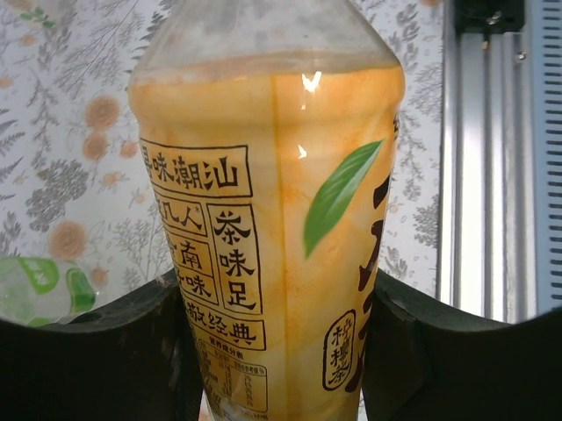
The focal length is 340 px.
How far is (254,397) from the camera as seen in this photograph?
92 mm

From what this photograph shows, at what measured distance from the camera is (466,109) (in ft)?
1.182

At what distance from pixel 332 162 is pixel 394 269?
0.965 ft

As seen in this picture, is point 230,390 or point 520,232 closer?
point 230,390

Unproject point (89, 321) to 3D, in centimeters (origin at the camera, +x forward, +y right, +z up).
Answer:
(7.2, -4.0, -2.3)

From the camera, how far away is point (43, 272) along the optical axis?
27.5cm

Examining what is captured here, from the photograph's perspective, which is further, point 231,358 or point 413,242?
point 413,242

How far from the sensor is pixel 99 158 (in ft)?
1.232

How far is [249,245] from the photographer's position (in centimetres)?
7.2

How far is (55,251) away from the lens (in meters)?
0.359

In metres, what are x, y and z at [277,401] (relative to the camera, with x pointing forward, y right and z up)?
(0.091, 0.000, -0.051)

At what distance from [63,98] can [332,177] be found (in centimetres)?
43.1

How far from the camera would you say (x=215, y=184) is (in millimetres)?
68

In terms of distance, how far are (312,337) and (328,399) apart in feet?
0.084

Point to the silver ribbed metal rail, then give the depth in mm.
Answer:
[492,158], 349 mm

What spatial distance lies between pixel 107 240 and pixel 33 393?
345 millimetres

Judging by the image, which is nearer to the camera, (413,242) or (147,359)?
(147,359)

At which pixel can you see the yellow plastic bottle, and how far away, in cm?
[263,219], 7.0 cm

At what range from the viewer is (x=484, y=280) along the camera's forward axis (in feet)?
1.076
